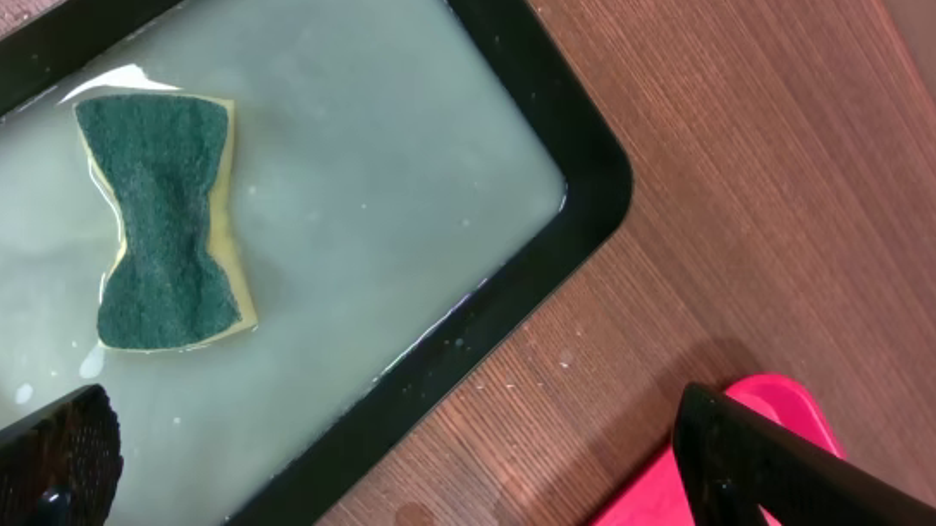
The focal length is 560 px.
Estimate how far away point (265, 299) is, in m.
0.228
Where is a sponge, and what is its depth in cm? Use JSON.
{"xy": [160, 136], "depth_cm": 18.9}
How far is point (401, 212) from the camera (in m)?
0.246
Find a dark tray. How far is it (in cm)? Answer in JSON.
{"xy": [4, 76], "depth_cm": 18.1}
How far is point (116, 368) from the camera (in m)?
0.211
